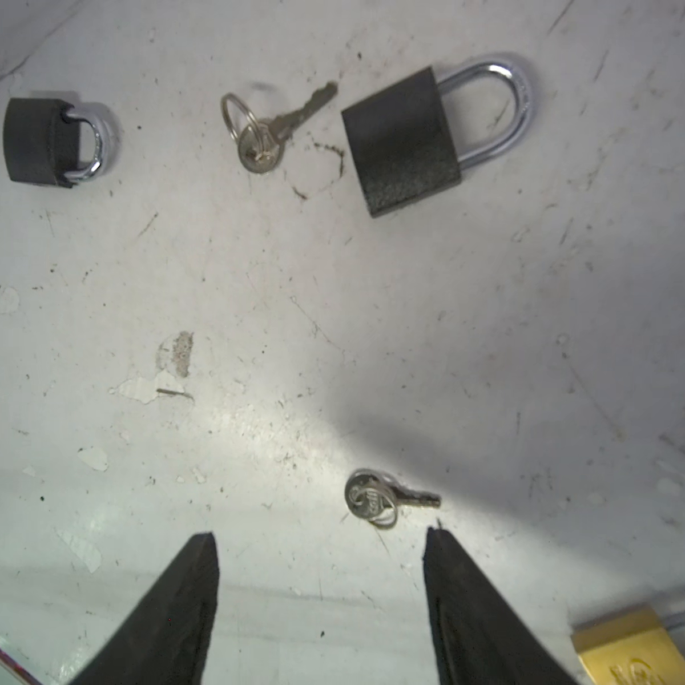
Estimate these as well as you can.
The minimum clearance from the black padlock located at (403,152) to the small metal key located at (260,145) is 0.6 inches.
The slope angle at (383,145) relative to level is 4°.
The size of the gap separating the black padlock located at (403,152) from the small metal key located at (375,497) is 3.2 inches.
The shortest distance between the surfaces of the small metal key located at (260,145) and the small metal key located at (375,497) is 4.1 inches.
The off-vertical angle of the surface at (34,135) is 86°.
